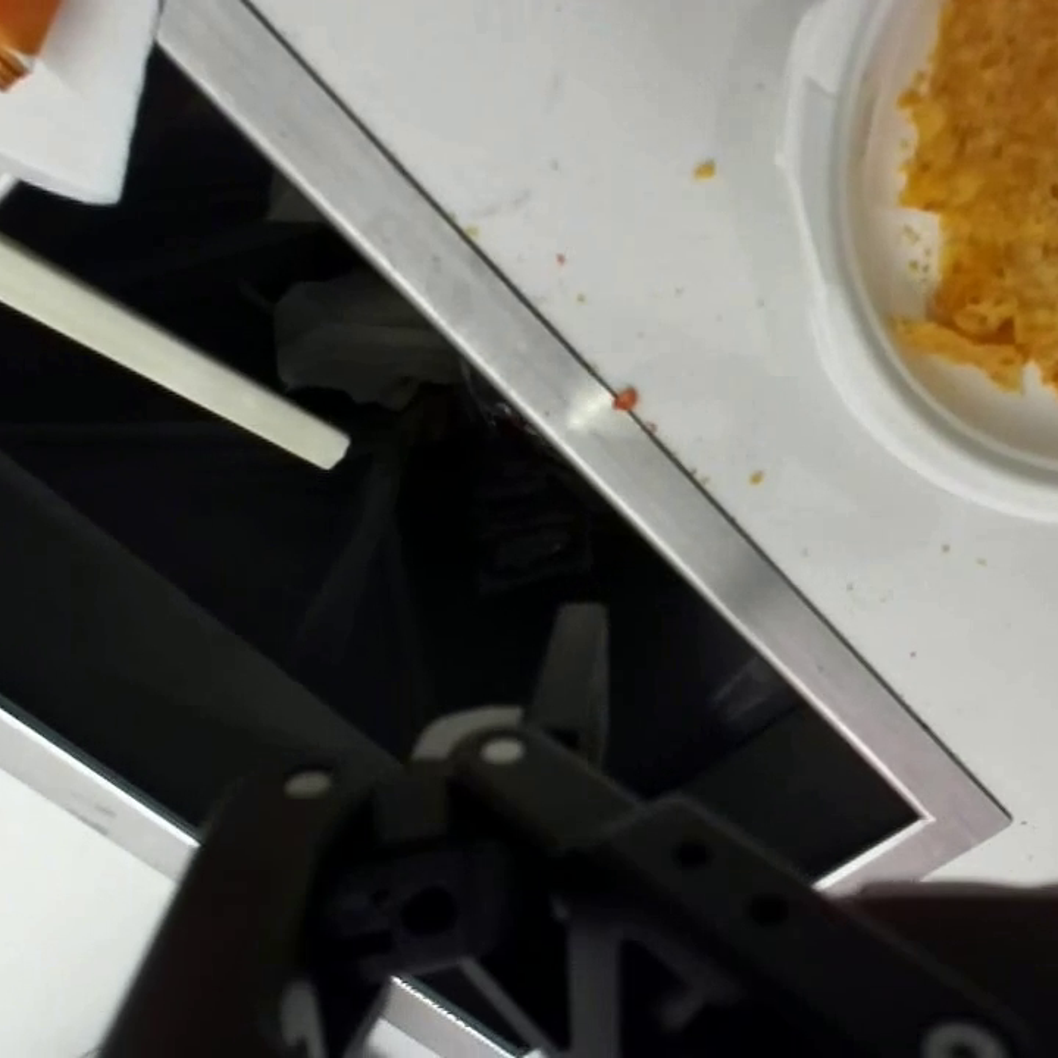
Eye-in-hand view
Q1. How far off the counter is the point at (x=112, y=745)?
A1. Relative to the counter, the height of the point at (x=112, y=745) is 0.0 centimeters.

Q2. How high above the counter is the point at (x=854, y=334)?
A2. Relative to the counter, the height of the point at (x=854, y=334) is 1.9 centimeters.

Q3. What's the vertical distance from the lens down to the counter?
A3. The lens's height over the counter is 22.2 centimeters.

